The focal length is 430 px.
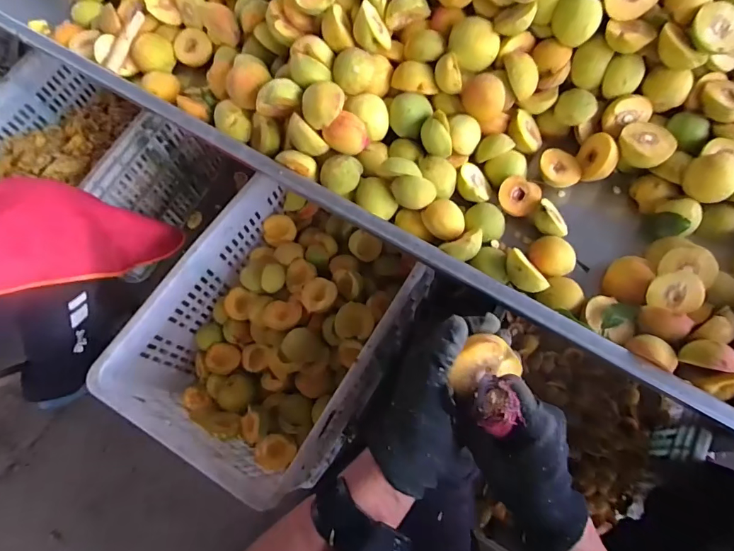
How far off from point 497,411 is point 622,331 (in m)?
0.24

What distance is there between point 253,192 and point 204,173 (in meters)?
0.34

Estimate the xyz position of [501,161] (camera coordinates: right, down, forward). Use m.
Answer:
(0.191, -0.161, 0.590)

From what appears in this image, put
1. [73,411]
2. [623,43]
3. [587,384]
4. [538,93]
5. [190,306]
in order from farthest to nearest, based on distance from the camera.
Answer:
1. [73,411]
2. [190,306]
3. [587,384]
4. [538,93]
5. [623,43]

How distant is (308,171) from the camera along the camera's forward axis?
58.7 cm

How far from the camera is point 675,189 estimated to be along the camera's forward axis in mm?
535

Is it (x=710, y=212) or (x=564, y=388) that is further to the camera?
(x=564, y=388)

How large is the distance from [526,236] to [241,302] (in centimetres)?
53.4

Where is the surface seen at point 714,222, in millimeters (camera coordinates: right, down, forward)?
(474, -72, 539)

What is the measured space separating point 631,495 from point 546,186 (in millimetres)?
493

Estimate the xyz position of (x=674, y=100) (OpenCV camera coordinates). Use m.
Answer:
(0.413, -0.236, 0.536)

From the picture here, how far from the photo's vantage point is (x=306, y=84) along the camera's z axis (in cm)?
57.7

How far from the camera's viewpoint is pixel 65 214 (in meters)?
0.73

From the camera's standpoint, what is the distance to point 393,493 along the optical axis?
1.170 feet

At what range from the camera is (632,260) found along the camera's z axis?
50.9 cm

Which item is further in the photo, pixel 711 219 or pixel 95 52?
pixel 95 52

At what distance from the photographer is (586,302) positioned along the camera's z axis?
1.606 feet

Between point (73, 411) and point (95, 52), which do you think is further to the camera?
point (73, 411)

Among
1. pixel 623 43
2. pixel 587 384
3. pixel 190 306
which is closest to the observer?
pixel 623 43

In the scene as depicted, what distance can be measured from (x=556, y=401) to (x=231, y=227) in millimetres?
651

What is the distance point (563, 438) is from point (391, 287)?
0.48 m

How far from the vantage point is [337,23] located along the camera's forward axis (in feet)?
1.88

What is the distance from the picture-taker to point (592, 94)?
22.01 inches
